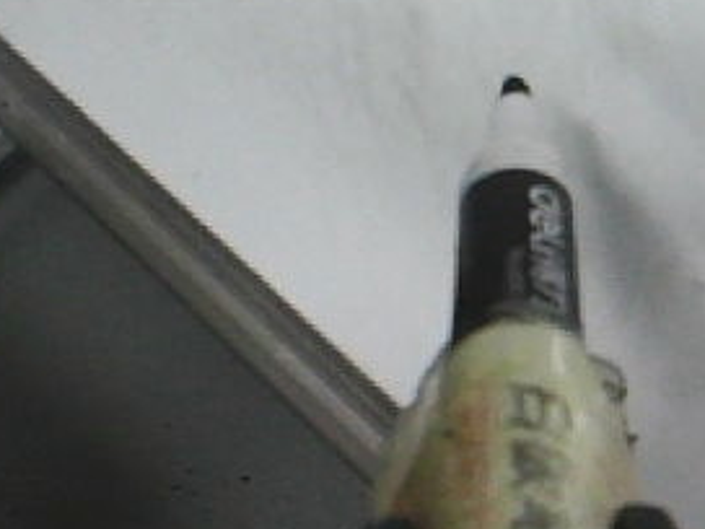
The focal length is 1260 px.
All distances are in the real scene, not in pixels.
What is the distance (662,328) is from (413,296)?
0.056m

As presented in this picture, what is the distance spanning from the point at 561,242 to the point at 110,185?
0.178m

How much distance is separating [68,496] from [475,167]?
1.134 metres

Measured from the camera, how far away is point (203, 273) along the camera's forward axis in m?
0.288

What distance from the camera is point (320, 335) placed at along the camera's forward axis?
27.1 centimetres

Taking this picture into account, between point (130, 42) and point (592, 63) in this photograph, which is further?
point (130, 42)

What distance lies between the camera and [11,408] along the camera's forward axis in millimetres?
1283

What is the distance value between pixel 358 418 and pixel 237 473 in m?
0.945

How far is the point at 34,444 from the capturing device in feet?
4.137

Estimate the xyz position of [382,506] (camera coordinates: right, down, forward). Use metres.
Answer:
(0.003, 0.023, 0.123)

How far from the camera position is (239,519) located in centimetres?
117.3

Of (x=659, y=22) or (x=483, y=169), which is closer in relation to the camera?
(x=483, y=169)

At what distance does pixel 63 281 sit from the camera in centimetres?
131.7

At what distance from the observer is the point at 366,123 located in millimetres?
240

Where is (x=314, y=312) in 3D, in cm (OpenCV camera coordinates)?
(-0.8, 1.0, 26.9)

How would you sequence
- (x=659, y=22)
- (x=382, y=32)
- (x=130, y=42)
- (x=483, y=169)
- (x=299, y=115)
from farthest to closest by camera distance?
(x=130, y=42), (x=299, y=115), (x=382, y=32), (x=659, y=22), (x=483, y=169)

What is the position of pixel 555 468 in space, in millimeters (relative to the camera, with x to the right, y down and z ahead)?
(18, 18, 113)

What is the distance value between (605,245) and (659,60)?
34mm

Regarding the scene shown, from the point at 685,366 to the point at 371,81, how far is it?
0.078 metres

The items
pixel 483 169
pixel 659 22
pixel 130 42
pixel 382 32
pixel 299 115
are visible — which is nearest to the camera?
pixel 483 169

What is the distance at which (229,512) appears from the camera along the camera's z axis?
3.869 ft

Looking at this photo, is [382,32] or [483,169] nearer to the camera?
[483,169]

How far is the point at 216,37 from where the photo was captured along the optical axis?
0.262 meters
